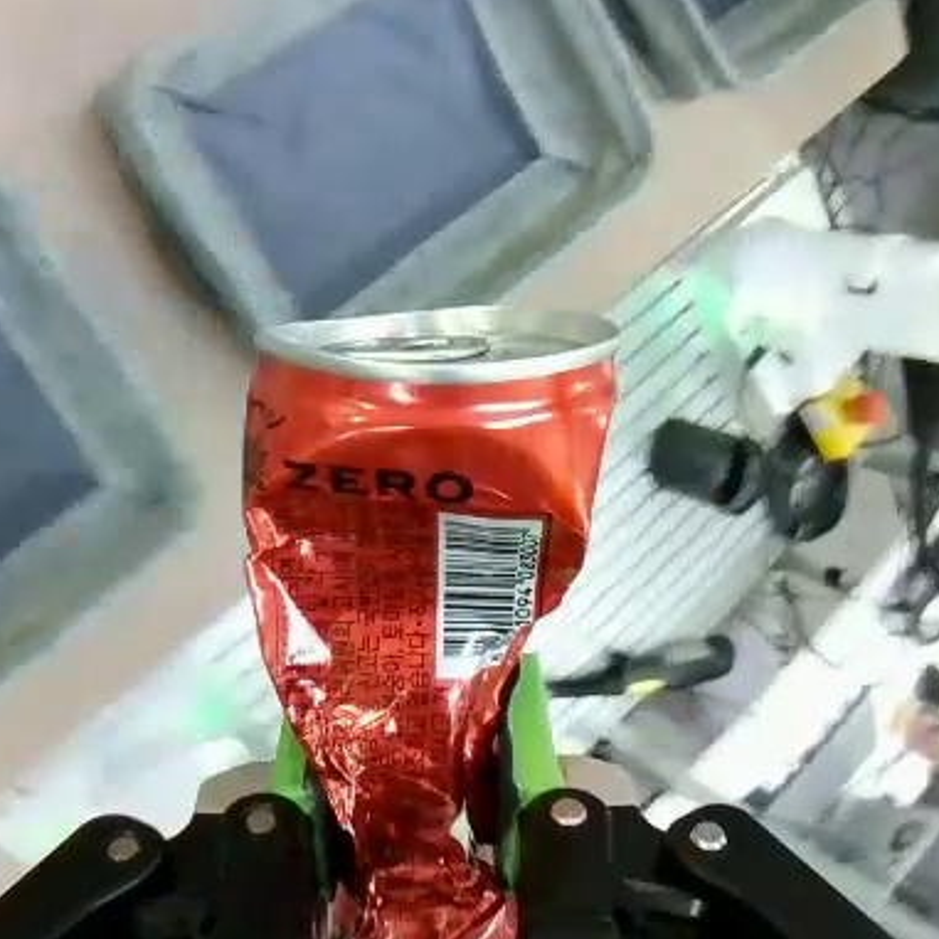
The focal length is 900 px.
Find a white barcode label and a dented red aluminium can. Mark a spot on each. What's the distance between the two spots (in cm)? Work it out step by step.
White barcode label: at (489, 555), depth ≈ 11.2 cm
Dented red aluminium can: at (422, 444), depth ≈ 10.7 cm
Gap across the image ≈ 1.6 cm
Depth gap = 11.2 - 10.7 = 0.5 cm
Straight-line distance = √(gap across the image² + depth gap²) = √(1.6² + 0.5²) = 1.7 cm
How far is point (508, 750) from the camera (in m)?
0.122
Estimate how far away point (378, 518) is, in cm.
11.0
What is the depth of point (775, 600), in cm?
102.1
